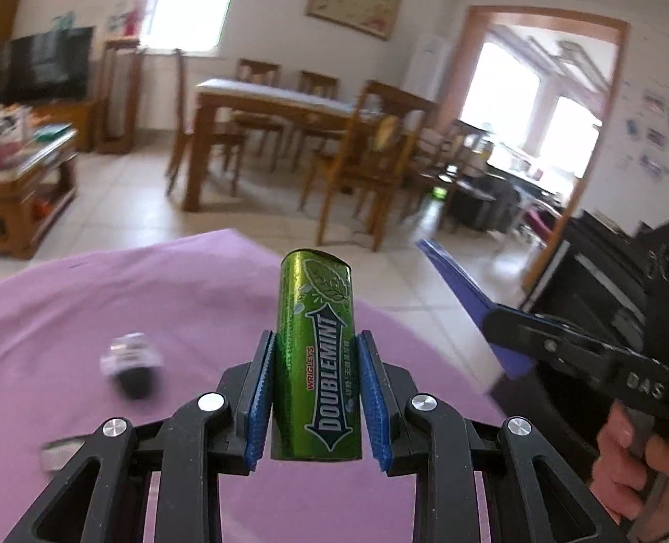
From the camera, the spot at pixel (269, 321) is more distant than the spot at pixel (325, 401) by 0.19 m.
Seen from the camera, the spot at pixel (269, 216) lies at a depth of 2.05 m.
Seen from the camera, the spot at pixel (345, 471) lies at a depth of 0.19 m.
